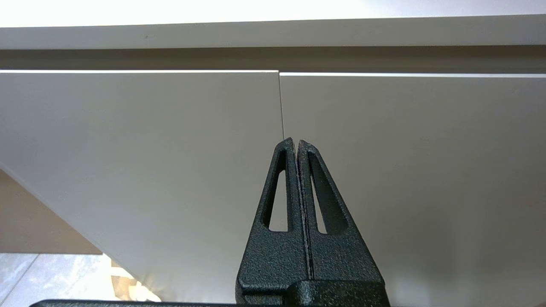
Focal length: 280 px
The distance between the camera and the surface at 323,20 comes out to 23 centimetres.
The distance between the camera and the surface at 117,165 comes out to 42 centimetres.
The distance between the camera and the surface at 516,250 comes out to 43 centimetres.
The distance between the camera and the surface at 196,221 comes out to 51 centimetres.
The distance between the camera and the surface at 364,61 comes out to 26 centimetres.
